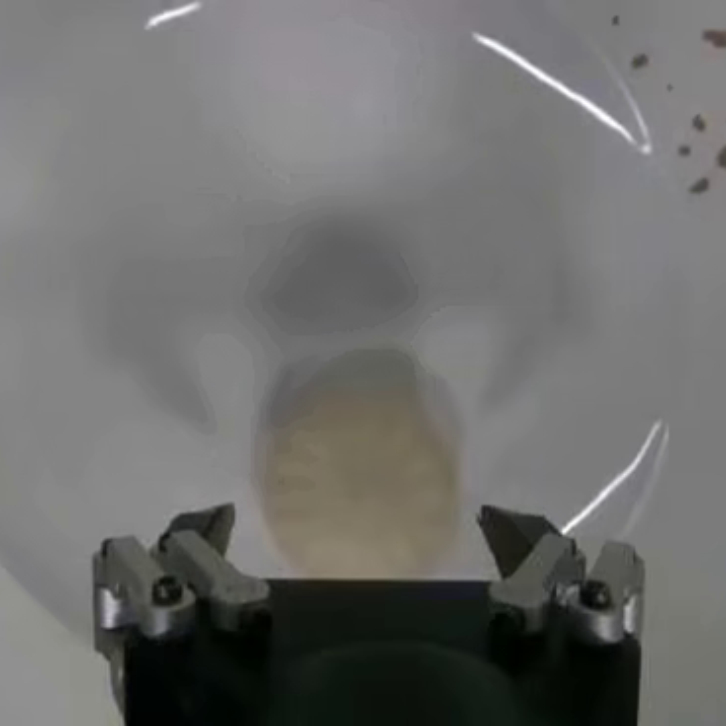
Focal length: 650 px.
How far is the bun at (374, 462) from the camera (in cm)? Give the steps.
True span ≈ 9.0 cm
Edge pixels: (255, 462), (458, 462)
Span in the image = 458 − 255 = 203 px
Depth = focal length × true span / span in the image = 650 × 9.0 / 203 = 28.8 cm
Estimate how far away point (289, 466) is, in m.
0.282
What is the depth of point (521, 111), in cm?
28.5
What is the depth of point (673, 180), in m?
0.299
